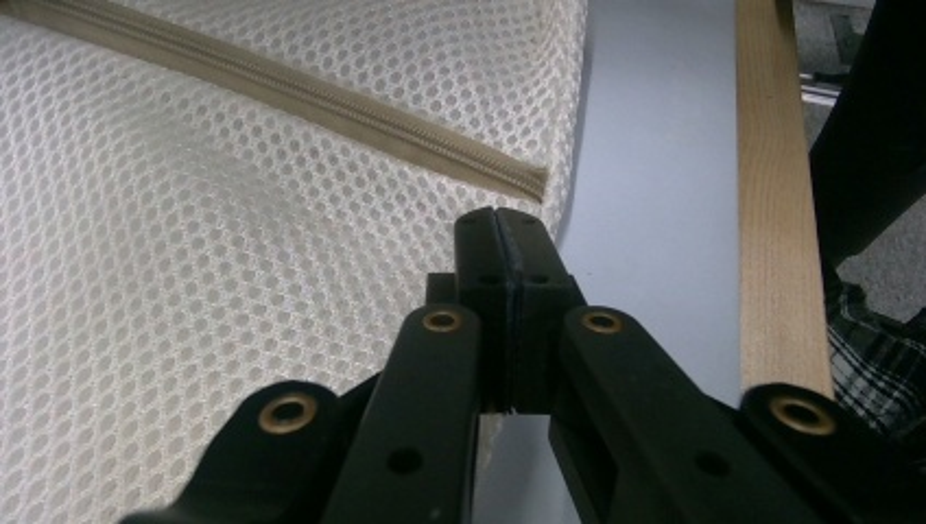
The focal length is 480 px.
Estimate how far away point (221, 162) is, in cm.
13.4
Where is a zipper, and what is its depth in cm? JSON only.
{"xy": [143, 29], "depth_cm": 14.4}
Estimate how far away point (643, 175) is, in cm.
13.2
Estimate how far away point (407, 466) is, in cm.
5.1
